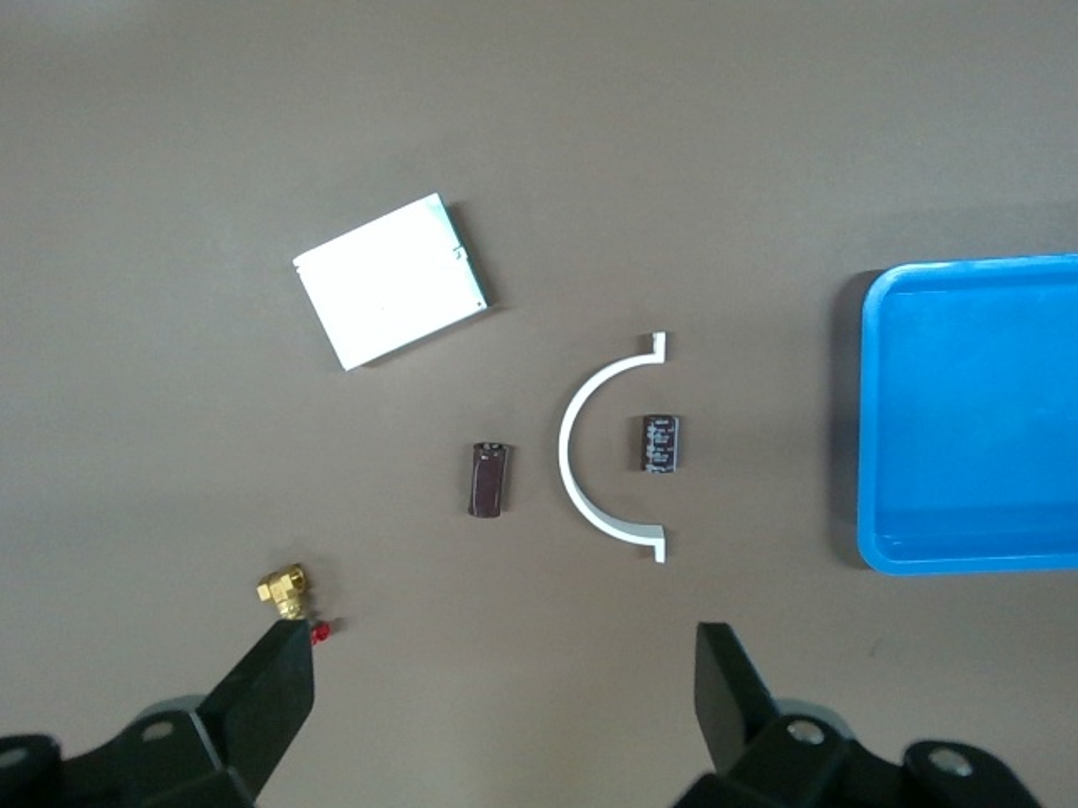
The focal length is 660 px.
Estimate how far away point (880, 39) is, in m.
0.518
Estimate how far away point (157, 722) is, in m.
0.106
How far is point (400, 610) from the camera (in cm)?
61.0
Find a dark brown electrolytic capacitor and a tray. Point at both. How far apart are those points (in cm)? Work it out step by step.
Dark brown electrolytic capacitor: at (489, 455), depth ≈ 56.2 cm
Tray: at (967, 470), depth ≈ 56.8 cm
Gap in the image plane ≈ 41.9 cm
Depth gap = 56.8 - 56.2 = 0.6 cm
Straight-line distance = √(gap in the image plane² + depth gap²) = √(41.9² + 0.6²) = 41.9 cm
